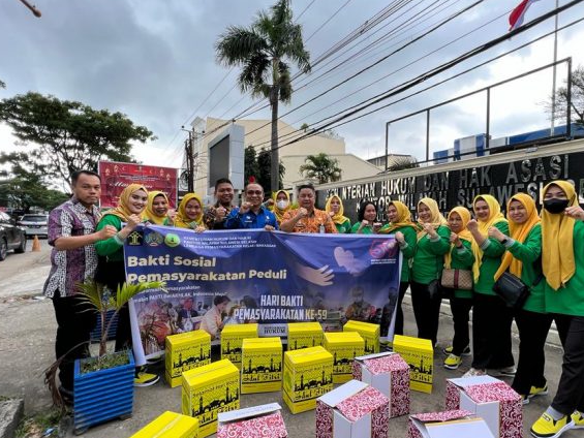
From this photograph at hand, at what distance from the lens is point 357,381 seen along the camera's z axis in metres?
2.15

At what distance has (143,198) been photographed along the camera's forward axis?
309cm

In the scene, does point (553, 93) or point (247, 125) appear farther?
point (247, 125)

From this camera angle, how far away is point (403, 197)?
23.7ft

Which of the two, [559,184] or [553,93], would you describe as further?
[553,93]

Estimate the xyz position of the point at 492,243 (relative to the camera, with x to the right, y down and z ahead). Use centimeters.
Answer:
(168, 20, 270)

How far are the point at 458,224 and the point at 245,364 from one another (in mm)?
2345

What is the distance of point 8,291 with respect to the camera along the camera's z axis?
275 inches

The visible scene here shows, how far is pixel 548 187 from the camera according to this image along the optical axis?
2.24 metres

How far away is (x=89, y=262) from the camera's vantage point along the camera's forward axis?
8.77 feet

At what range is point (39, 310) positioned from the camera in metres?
5.62

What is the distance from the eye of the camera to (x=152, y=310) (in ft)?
10.2

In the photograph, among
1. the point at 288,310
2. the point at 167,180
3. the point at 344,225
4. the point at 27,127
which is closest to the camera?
the point at 288,310

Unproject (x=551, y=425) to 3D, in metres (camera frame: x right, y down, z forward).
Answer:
(1.76, 1.40, 2.13)

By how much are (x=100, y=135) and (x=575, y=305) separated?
2490cm

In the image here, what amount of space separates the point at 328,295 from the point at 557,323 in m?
1.96

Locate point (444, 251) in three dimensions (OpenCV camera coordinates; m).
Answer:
(1.49, 0.32, 3.18)

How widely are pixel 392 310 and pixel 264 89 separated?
12389 mm

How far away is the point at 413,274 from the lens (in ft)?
11.6

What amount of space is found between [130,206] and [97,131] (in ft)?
72.3

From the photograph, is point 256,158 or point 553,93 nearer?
point 553,93

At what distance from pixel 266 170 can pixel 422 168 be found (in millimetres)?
18495

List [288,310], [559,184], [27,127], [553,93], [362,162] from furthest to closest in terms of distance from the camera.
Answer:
1. [362,162]
2. [27,127]
3. [553,93]
4. [288,310]
5. [559,184]
